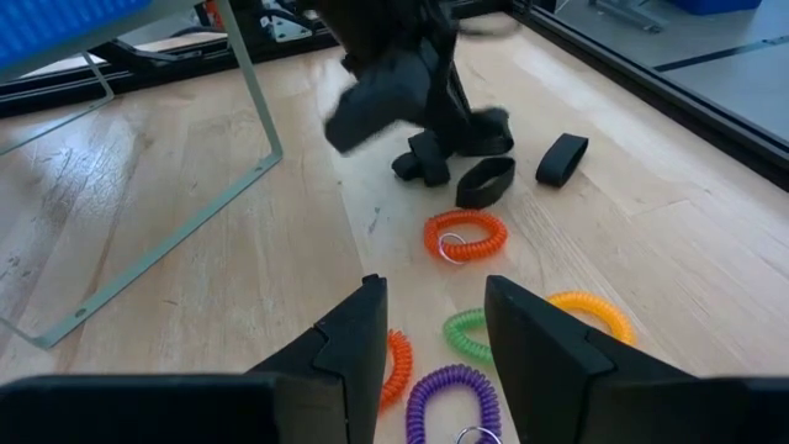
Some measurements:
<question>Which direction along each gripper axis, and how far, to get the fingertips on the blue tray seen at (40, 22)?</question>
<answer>left by 7.0 in, up by 3.1 in and forward by 4.4 in</answer>
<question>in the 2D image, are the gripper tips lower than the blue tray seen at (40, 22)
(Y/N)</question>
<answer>Y</answer>
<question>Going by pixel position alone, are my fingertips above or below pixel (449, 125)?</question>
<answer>below</answer>
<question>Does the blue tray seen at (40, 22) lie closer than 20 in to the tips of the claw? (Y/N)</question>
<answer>Y</answer>
